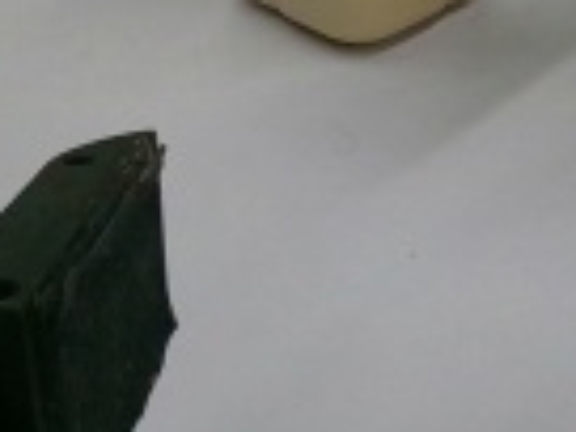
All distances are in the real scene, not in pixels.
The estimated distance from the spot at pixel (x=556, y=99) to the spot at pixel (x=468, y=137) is 1.5 inches.
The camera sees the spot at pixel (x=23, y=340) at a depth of 2.8 inches.
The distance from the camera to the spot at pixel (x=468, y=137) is 11.6 inches.
